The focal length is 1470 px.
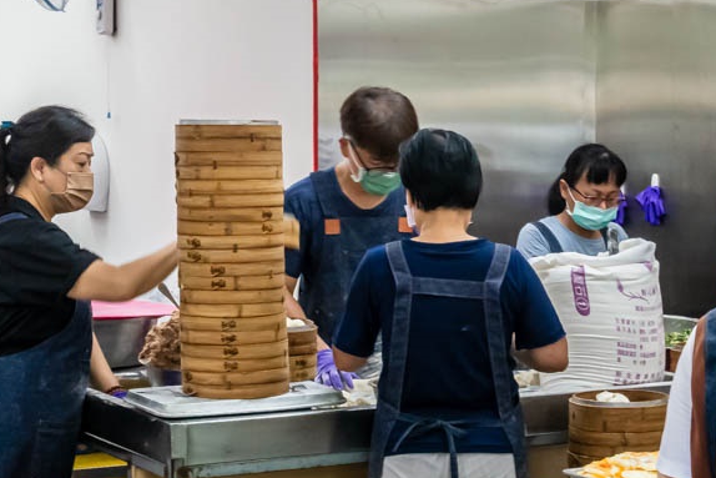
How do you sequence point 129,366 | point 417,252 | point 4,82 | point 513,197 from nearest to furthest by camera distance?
point 417,252 < point 129,366 < point 513,197 < point 4,82

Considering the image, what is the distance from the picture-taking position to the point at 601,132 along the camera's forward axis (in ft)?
20.2

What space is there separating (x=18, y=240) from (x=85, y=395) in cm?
47

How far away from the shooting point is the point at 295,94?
5.84m

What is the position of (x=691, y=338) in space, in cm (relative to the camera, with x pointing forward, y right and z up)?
(239, 55, -16)

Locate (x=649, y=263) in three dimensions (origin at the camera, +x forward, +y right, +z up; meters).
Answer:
(4.05, 0.81, -0.07)

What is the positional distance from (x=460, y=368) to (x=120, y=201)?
452 cm

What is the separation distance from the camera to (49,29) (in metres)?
8.61

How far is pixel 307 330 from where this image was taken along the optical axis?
3956mm

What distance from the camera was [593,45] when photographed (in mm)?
6172

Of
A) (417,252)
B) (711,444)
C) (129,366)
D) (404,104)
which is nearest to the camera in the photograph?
(711,444)

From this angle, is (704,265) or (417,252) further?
(704,265)

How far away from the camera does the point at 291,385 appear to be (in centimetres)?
388

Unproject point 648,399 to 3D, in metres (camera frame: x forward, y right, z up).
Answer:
(3.77, 0.75, -0.42)

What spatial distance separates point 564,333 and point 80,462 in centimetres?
298

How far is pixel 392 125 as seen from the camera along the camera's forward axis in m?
4.06

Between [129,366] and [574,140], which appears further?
[574,140]

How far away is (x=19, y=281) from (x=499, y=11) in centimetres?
281

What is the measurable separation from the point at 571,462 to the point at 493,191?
234 cm

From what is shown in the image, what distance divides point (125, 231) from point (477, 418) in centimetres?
443

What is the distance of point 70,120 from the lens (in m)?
3.91

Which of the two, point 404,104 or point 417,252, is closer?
point 417,252

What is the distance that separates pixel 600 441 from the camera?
3.64 meters
